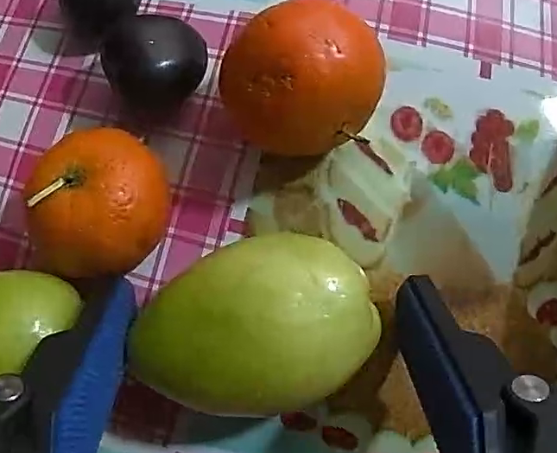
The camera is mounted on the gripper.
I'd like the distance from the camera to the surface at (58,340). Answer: ~9.1cm
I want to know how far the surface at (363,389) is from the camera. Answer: ~12.8cm
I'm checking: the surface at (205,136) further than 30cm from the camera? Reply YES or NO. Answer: NO
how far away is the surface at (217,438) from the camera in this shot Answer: ~12.8cm
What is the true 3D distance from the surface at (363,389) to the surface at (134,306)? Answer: ~5.9cm
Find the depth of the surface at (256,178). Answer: ~13.9cm
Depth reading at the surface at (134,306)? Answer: ~12.1cm
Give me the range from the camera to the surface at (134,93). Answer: ~12.7cm
